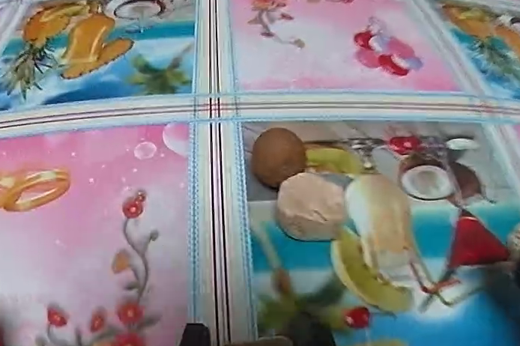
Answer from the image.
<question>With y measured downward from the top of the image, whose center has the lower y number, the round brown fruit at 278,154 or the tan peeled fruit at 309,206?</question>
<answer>The round brown fruit.</answer>
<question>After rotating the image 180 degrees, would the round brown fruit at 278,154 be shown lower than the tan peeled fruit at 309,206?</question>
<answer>Yes.</answer>
